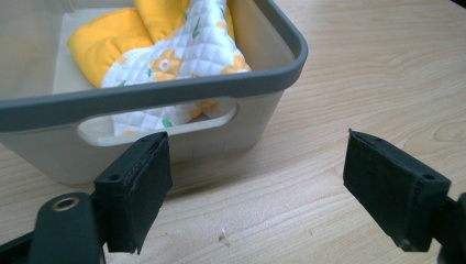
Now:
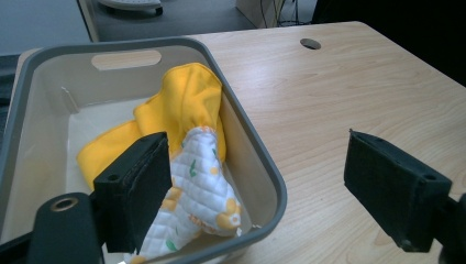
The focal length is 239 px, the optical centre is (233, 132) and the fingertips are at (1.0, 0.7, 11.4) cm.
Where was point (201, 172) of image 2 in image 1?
[205, 27]
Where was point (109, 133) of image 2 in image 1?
[104, 18]
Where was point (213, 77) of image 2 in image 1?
out of view
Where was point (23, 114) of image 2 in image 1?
out of view
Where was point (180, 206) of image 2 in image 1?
[180, 76]
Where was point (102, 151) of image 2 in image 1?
[96, 35]
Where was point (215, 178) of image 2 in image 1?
[222, 32]
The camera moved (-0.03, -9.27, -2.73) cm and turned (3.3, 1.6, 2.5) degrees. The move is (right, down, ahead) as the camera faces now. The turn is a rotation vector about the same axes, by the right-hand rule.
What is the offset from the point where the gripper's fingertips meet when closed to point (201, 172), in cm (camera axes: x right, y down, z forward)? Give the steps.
Match in image 1: (205, 27)
Lens distortion: small
Without the rotation = (205, 27) rotated by (-3.3, -1.6, -2.5) degrees = (195, 44)
Shift in y = 44 − 172 = -128 px
Pixels from centre = 44 − 132 = -88 px
Depth = (focal length × move down − pixels from centre × move ahead) / shift = (239 × (-9.27) − (-88) × (-2.73)) / (-128) = (-2215.53 − 240.24) / (-128) = -2455.77 / (-128) = 19.2 cm
Right of the camera = (x − centre x) × depth / focal length = (201 − 233) × 19.2 / 239 = -2.6 cm
Down from the camera = (y − centre y) × depth / focal length = (172 − 132) × 19.2 / 239 = 3.2 cm
From the fingertips = (right, down, depth) − fingertips = (-2.6, 3.2, 19.2) − (1.0, 0.7, 11.4) = (-3.6, 2.5, 7.8) cm
Between the fingers? no
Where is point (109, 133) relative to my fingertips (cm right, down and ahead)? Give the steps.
Match in image 1: (104, 18)
Lens distortion: small
Without the rotation = (104, 18) rotated by (-3.3, -1.6, -2.5) degrees = (94, 39)
Shift in y = 39 − 133 = -94 px
Pixels from centre = 39 − 132 = -93 px
Depth = (focal length × move down − pixels from centre × move ahead) / shift = (239 × (-9.27) − (-93) × (-2.73)) / (-94) = (-2215.53 − 253.89) / (-94) = -2469.42 / (-94) = 26.3 cm
Right of the camera = (x − centre x) × depth / focal length = (109 − 233) × 26.3 / 239 = -13.6 cm
Down from the camera = (y − centre y) × depth / focal length = (133 − 132) × 26.3 / 239 = 0.1 cm
From the fingertips = (right, down, depth) − fingertips = (-13.6, 0.1, 26.3) − (1.0, 0.7, 11.4) = (-14.6, -0.6, 14.9) cm
Between the fingers? no
